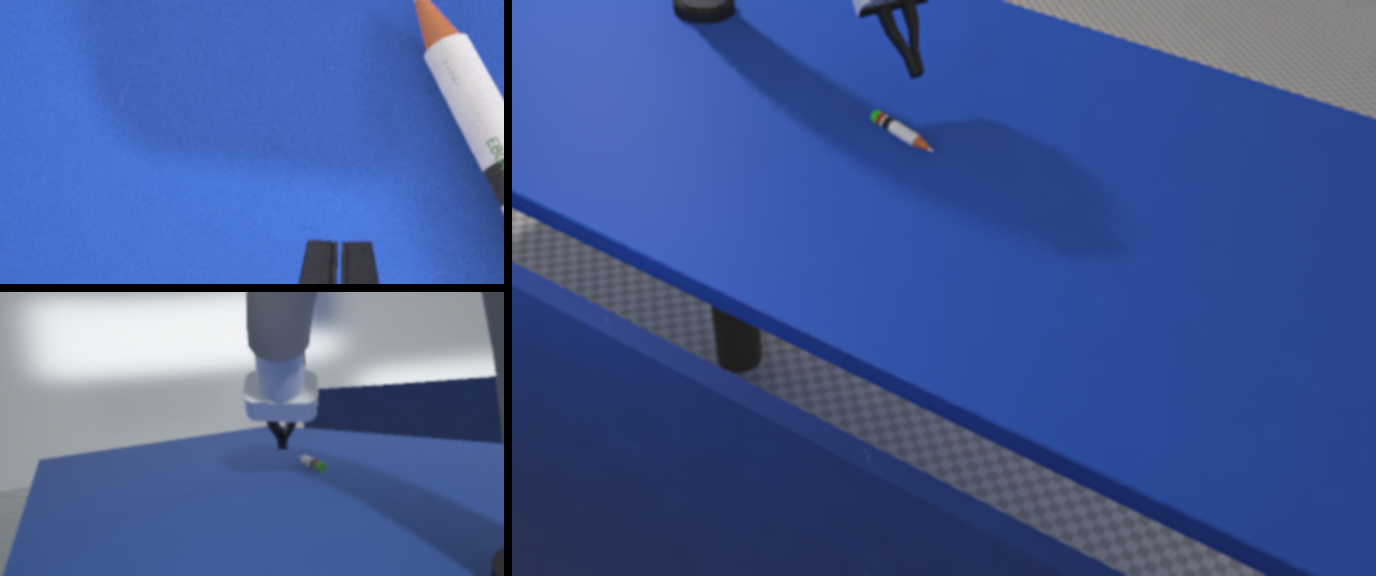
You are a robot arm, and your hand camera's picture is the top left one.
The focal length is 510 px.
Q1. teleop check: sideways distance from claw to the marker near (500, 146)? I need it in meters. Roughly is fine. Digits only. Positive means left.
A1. -0.05

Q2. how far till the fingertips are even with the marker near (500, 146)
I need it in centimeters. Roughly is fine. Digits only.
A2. 5

